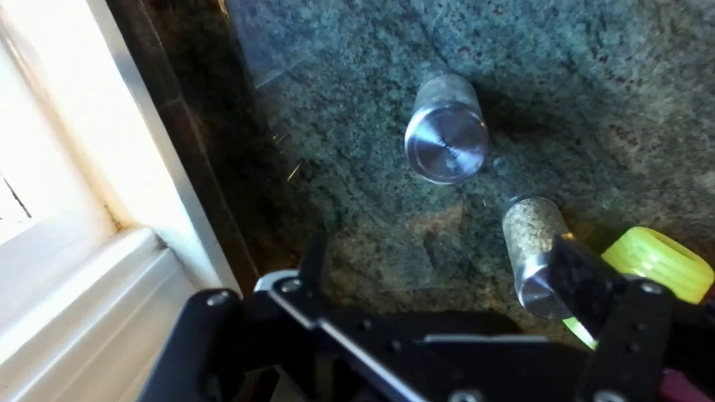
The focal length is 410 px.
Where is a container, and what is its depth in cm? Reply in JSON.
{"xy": [445, 133], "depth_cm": 21.3}
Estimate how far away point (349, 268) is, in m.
0.380
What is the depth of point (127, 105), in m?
0.246
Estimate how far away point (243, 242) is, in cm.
38.7
